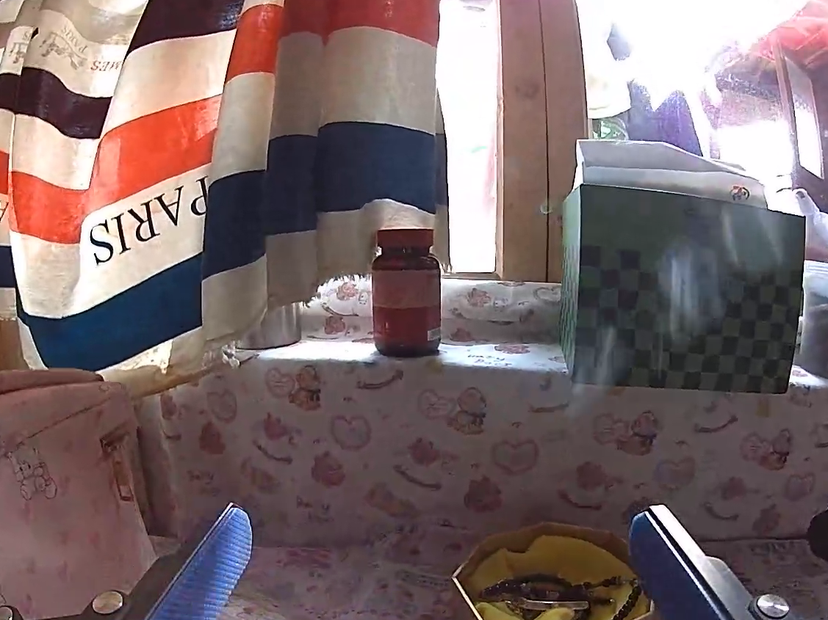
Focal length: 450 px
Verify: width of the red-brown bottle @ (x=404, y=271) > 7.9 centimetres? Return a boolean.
False
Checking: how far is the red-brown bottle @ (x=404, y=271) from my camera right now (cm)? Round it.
34 centimetres.
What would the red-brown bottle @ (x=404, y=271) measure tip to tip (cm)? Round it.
10 centimetres.
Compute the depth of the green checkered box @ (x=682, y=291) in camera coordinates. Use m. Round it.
0.26 metres.
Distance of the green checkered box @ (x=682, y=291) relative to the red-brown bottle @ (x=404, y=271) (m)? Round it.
0.21 metres.
